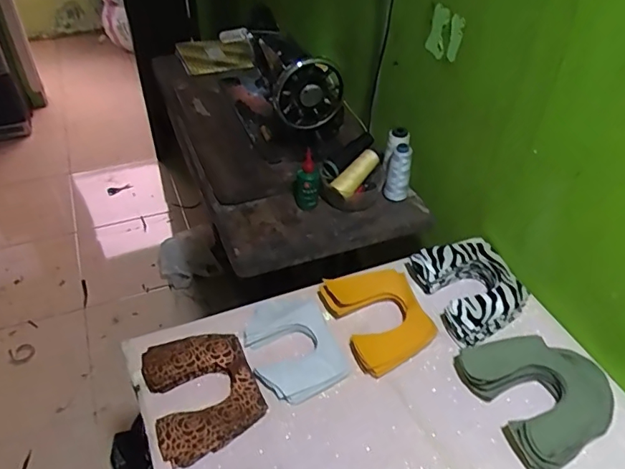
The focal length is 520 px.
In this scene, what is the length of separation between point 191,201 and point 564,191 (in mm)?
1706

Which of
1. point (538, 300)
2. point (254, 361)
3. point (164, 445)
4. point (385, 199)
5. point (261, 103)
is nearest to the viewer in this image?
point (164, 445)

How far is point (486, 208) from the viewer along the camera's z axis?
35.90 inches

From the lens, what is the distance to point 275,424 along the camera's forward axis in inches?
26.04

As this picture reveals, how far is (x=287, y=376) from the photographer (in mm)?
705

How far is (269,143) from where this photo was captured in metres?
1.074

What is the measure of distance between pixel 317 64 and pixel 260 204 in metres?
0.276

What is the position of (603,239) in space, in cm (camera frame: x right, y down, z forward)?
(38.4, 0.6, 67.7)

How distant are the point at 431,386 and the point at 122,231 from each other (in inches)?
66.90

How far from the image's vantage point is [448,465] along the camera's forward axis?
0.624 m

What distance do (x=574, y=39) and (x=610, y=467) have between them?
1.743 feet

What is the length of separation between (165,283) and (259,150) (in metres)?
0.951

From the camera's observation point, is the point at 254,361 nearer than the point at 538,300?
Yes

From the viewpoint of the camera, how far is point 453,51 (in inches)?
35.54

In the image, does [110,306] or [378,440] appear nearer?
[378,440]

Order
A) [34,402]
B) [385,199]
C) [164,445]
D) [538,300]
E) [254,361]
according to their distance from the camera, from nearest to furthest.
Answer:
[164,445], [254,361], [538,300], [385,199], [34,402]

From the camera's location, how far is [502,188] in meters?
0.861

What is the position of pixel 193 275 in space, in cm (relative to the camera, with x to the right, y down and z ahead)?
(-41.8, 14.3, 181.9)

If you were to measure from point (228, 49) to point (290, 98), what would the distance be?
0.594 meters

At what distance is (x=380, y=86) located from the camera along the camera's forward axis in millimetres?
1129

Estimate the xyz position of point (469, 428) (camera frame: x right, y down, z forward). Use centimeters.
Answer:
(20.2, 24.9, 66.1)

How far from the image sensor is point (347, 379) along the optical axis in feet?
2.313

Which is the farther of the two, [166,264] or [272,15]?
[166,264]
